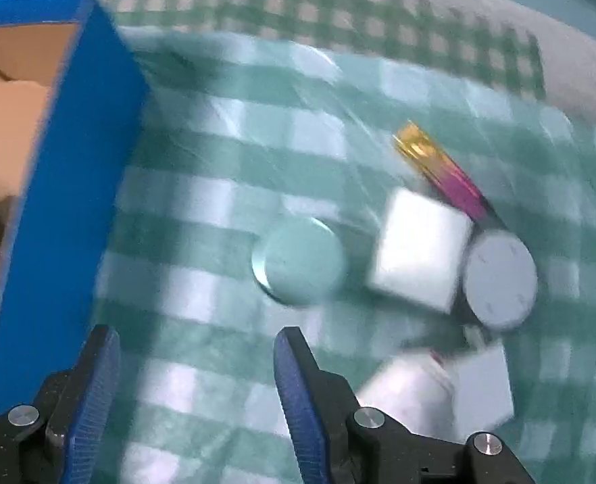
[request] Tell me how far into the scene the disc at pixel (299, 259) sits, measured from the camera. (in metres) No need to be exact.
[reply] 0.19 m
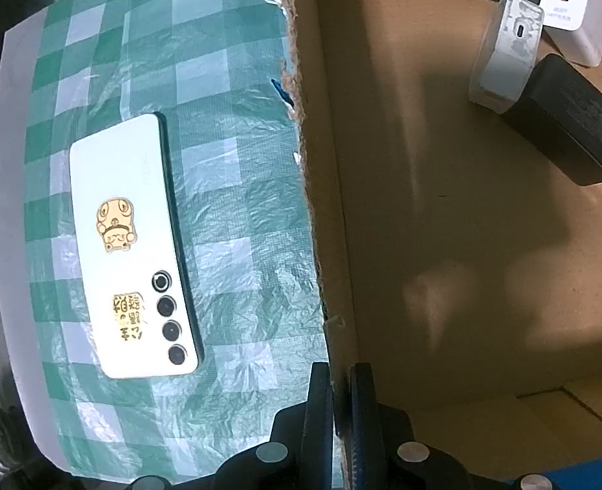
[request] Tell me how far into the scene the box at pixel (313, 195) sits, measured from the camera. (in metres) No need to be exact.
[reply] 0.11 m
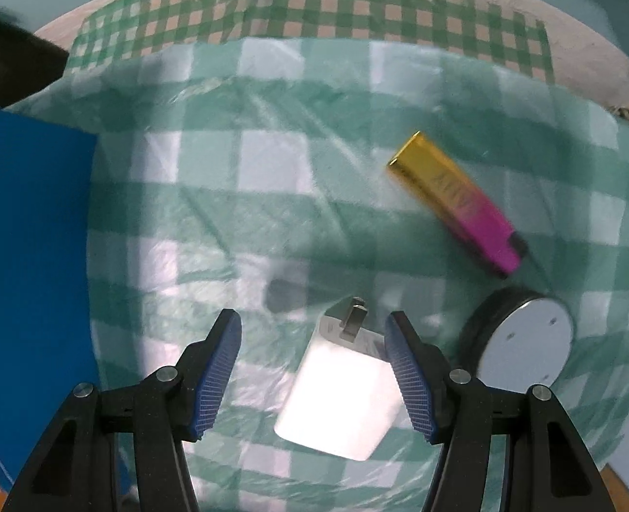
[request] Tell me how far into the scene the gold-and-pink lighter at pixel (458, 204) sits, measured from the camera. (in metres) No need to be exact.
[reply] 0.12 m
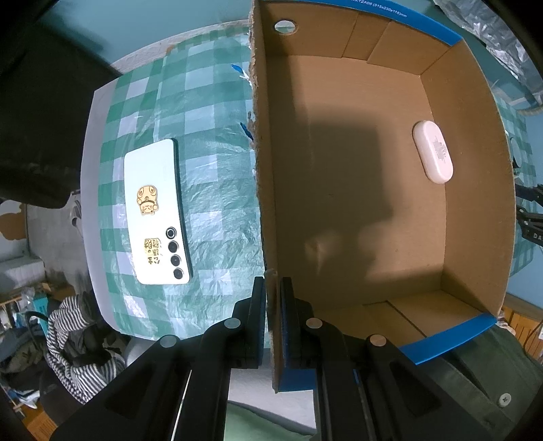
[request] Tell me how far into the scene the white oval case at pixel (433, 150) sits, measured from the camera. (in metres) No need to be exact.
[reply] 0.16 m
